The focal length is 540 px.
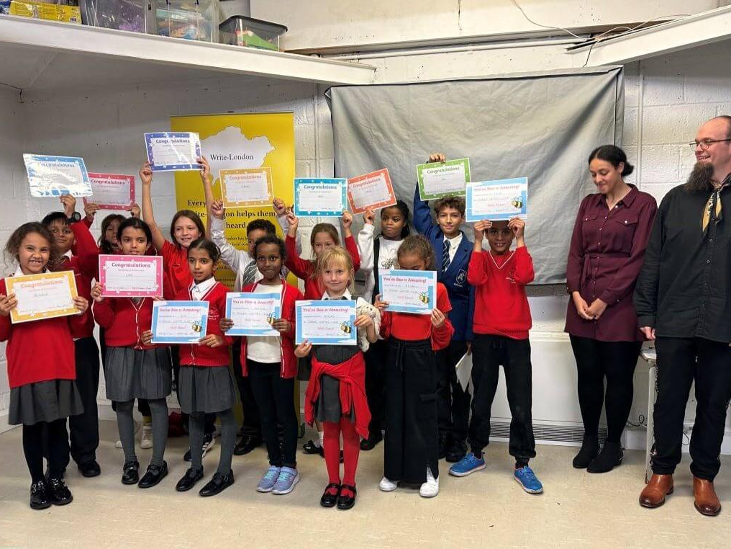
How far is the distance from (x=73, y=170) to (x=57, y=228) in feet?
1.01

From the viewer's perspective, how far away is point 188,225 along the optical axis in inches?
111

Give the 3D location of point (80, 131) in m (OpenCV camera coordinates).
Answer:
(-2.00, -1.00, 3.80)

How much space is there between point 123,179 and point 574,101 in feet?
8.36

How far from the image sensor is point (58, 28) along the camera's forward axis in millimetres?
2846

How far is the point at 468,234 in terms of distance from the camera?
323 centimetres

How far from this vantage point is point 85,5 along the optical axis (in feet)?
9.82

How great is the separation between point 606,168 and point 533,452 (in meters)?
1.41

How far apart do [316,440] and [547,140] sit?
86.0 inches

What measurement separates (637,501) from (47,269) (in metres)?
2.89

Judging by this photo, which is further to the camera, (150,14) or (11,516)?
(150,14)

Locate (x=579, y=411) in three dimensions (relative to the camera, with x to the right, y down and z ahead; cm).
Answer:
(124, 79, 313)

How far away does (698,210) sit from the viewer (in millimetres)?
2326

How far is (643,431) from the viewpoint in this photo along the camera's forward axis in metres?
3.05

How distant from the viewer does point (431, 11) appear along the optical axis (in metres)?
3.31

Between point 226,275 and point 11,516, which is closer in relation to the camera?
point 11,516

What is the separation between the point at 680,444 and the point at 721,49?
2.16 meters

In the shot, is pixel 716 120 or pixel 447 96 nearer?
pixel 716 120

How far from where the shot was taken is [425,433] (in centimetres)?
248

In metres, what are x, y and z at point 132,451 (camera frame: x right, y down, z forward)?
(-1.18, 0.90, 2.75)

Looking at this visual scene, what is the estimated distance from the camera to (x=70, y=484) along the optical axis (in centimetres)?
271
